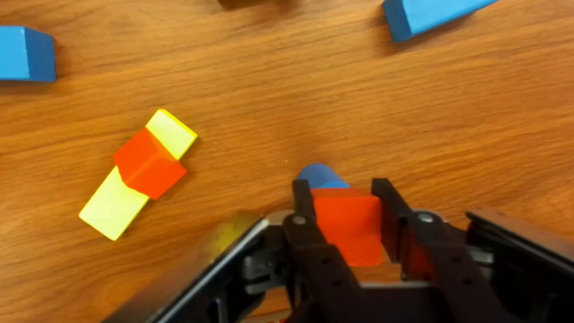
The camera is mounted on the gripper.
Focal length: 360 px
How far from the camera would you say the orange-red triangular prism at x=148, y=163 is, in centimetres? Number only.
21.4
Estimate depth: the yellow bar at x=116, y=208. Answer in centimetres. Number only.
23.5
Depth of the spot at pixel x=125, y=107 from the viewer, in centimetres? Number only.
23.9
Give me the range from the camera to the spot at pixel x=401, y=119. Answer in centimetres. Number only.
24.8
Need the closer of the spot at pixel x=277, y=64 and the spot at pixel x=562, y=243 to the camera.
spot at pixel x=562, y=243
